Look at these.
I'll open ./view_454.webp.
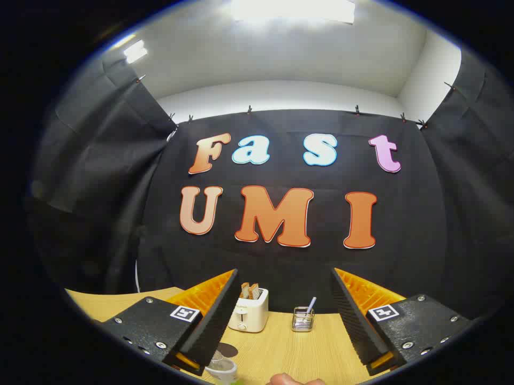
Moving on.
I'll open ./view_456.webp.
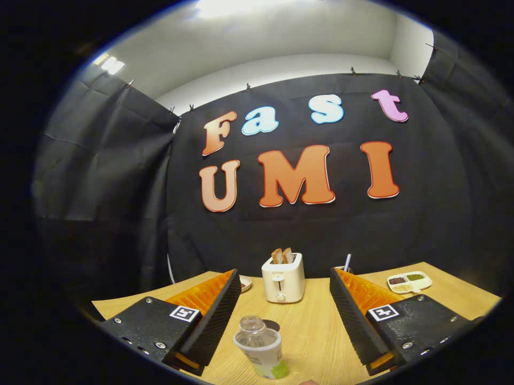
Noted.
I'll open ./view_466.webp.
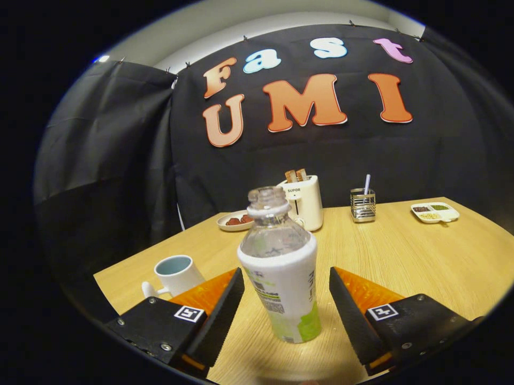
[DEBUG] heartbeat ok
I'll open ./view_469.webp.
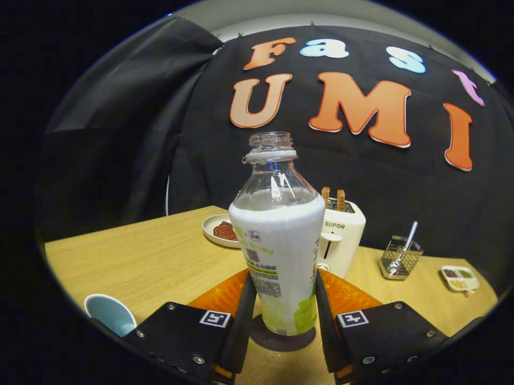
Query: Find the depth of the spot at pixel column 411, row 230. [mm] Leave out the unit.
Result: 292
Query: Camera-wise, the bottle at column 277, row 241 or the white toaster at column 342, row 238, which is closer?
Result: bottle
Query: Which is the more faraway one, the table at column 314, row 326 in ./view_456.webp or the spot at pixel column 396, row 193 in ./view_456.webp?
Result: spot at pixel column 396, row 193 in ./view_456.webp
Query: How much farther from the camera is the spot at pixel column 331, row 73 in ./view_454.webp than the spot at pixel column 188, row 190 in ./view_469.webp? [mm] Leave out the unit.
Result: 751
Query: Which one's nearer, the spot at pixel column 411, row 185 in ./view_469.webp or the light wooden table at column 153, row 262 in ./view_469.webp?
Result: light wooden table at column 153, row 262 in ./view_469.webp
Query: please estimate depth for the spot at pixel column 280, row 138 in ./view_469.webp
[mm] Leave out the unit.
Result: 93
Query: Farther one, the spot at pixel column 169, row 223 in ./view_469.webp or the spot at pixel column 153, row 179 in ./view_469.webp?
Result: spot at pixel column 153, row 179 in ./view_469.webp
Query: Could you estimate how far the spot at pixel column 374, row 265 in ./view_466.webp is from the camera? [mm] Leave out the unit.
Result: 237
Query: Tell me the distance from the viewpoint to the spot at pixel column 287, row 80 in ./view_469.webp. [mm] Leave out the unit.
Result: 572
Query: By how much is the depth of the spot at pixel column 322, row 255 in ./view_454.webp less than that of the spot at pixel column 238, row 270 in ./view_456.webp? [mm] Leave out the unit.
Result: 176
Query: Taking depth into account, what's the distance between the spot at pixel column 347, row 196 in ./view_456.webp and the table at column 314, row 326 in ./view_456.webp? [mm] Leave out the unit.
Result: 580
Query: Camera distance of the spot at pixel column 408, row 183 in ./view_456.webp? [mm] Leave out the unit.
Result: 549
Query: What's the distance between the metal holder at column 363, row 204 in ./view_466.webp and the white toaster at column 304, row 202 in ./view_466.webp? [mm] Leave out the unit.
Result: 180
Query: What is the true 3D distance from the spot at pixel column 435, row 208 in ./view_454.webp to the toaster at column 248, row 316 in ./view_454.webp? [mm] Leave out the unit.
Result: 1014
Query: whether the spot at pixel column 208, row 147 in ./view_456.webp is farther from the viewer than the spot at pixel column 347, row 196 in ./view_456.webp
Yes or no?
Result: Yes
